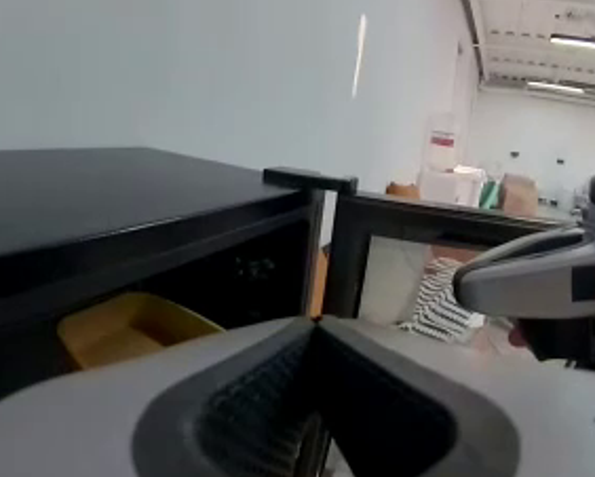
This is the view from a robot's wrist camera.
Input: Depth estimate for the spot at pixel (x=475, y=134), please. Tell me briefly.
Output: Close to 4.62 meters.
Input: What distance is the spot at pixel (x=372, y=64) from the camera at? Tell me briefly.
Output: I'd estimate 1.21 meters.
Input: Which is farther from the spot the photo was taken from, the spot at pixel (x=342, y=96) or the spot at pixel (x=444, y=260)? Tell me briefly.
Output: I'd go with the spot at pixel (x=342, y=96).
